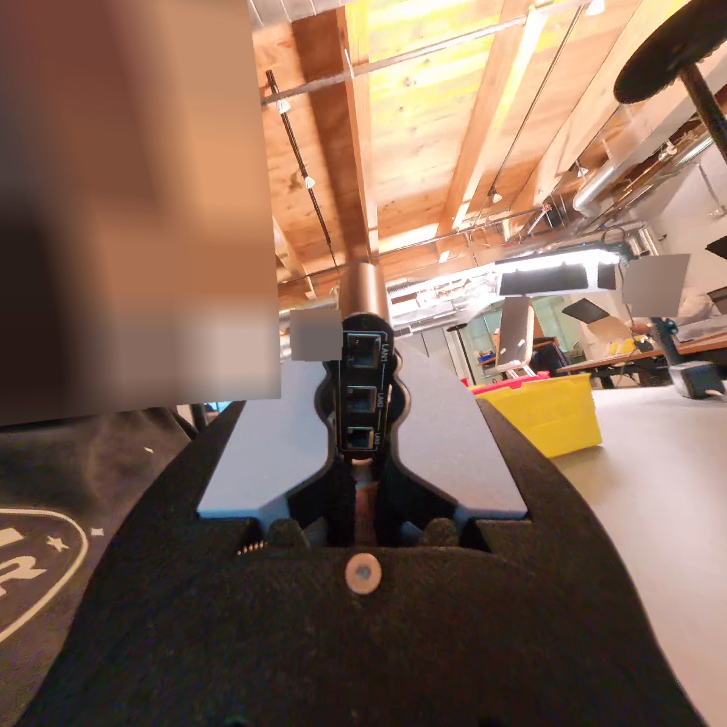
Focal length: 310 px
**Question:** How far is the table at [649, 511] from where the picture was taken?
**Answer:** 0.253 m.

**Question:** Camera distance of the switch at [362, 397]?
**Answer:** 0.121 m.

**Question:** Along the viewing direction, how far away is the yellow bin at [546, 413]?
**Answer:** 0.442 m.

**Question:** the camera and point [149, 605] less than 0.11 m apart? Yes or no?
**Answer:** Yes.

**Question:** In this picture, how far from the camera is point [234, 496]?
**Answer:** 0.065 m.

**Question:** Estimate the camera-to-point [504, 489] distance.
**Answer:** 0.068 m.

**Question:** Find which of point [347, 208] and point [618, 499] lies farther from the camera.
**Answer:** Point [347, 208].

